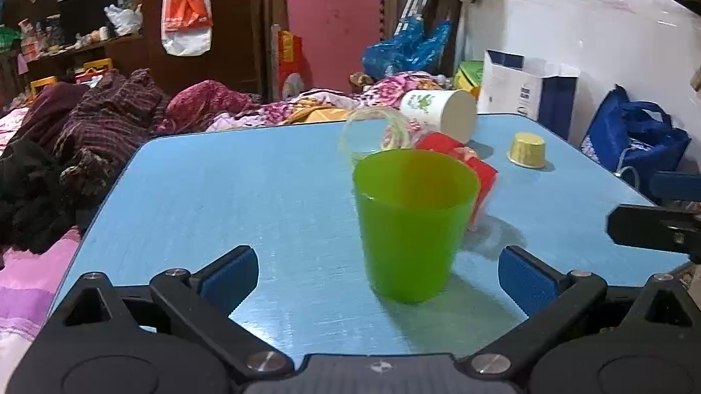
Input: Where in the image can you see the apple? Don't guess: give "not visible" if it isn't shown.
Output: not visible
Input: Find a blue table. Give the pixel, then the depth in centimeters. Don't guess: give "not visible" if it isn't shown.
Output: <215, 189>, 35.3 cm
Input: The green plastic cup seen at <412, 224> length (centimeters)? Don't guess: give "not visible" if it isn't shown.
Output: Maybe 10.0 cm.
